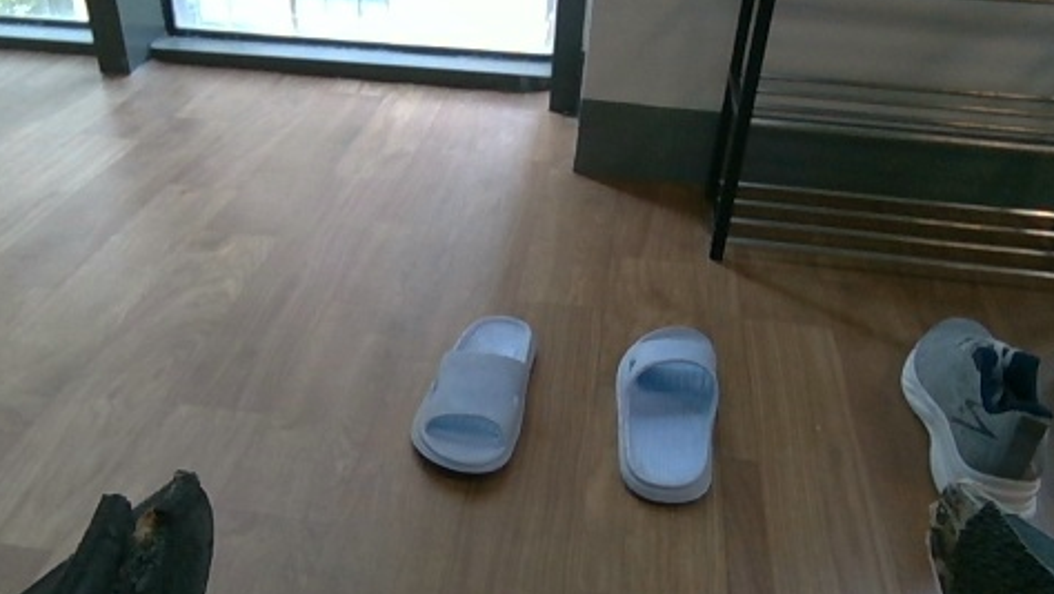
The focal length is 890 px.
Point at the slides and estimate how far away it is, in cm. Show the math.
Location: (479, 392)
Opposite edges: (434, 382), (523, 404)
Size in pixels = √((523 − 434)² + (404 − 382)²) = 92 px
Actual size ≈ 8.7 cm
Distance from the camera = focal length × actual size ÷ size in pixels = 890 × 8.7 ÷ 92 = 84.2 cm
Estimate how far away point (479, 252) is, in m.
1.141
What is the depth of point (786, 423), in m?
0.857
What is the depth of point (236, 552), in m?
0.719
